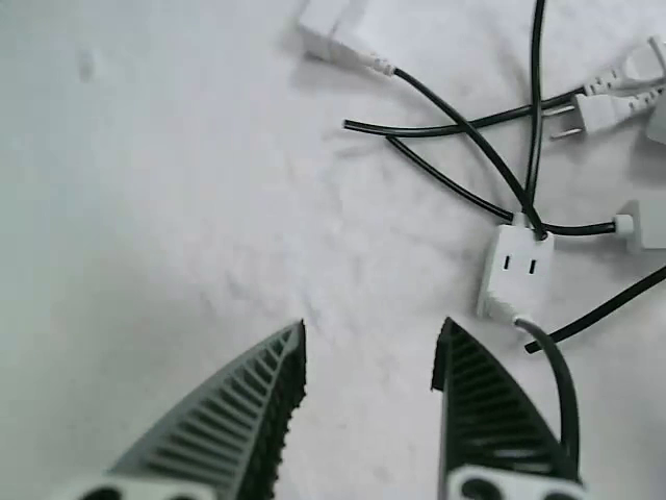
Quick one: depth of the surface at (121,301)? ~30 centimetres
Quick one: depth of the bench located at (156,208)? ~31 centimetres
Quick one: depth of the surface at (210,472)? ~8 centimetres
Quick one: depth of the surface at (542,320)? ~24 centimetres
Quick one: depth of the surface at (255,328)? ~28 centimetres
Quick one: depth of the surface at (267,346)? ~12 centimetres
